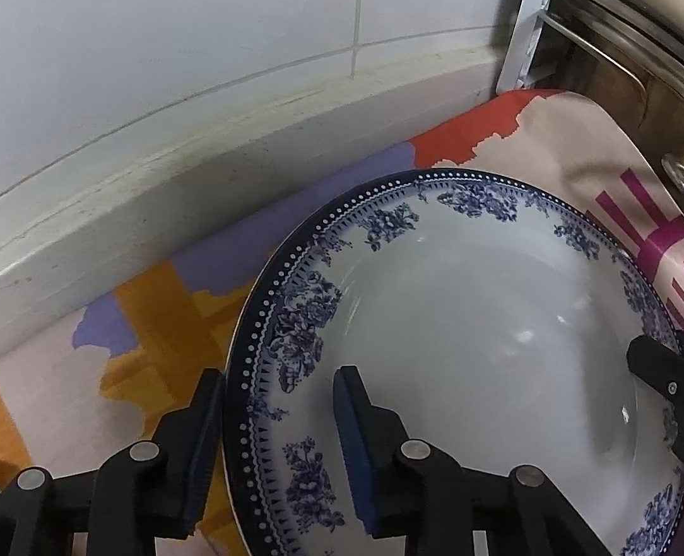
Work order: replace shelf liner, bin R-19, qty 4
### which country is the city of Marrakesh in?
Marrakesh is in Morocco.

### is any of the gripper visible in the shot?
yes, black fingers

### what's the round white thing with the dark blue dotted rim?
a plate

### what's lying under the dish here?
a multicolored patterned cloth

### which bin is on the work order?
R-19

### The patterned cloth located at <156, 330> and the point at <328, 52>: which one is nearer to the camera? Use a full sentence.
The patterned cloth located at <156, 330> and the point at <328, 52> differ in depth, and the closer of them is the patterned cloth located at <156, 330>.

### need distance the large white plate located at <474, 319> to the patterned cloth located at <156, 330>
A rough figure will do. Use a full sentence.
The direct distance between the large white plate located at <474, 319> and the patterned cloth located at <156, 330> works out to 118 mm.

